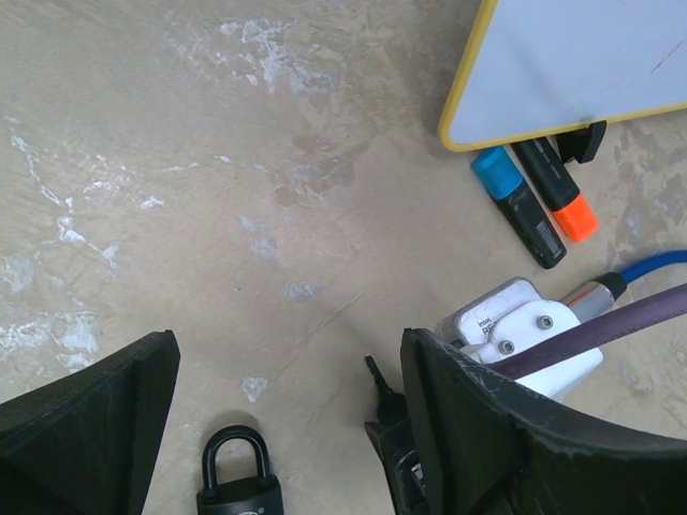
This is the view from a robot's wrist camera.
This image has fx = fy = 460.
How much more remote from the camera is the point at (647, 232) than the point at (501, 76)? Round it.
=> about 14 centimeters
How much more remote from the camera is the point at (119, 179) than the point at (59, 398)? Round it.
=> about 18 centimeters
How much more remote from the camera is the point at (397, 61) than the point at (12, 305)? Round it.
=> about 7 centimeters
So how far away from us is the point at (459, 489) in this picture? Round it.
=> about 10 centimeters
